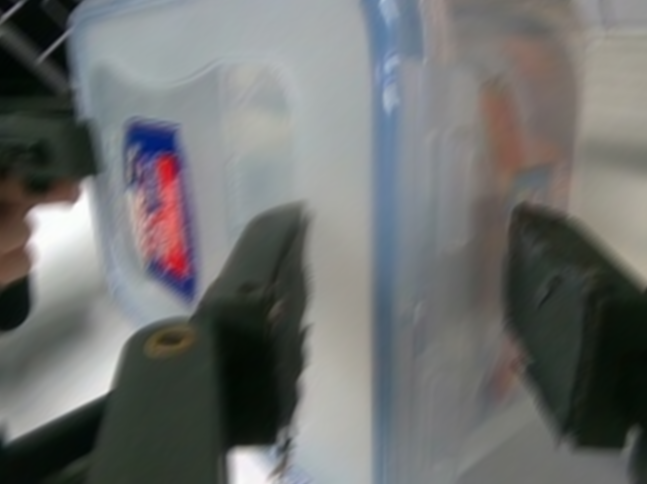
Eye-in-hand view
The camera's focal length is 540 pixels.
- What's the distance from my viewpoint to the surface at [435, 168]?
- Measured from the camera, the surface at [435, 168] is 0.081 m away.
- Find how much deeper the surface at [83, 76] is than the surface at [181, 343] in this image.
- The distance from the camera to the surface at [83, 76] exceeds that to the surface at [181, 343] by 0.155 m.
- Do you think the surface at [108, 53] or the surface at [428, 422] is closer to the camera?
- Looking at the surface at [108, 53] and the surface at [428, 422], what sits nearer the lens is the surface at [428, 422].
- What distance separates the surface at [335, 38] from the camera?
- The surface at [335, 38] is at a depth of 0.084 m.
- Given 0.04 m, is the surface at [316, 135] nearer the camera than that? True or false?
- false
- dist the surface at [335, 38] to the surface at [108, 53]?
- Taking depth into account, the surface at [335, 38] and the surface at [108, 53] are 0.141 m apart.
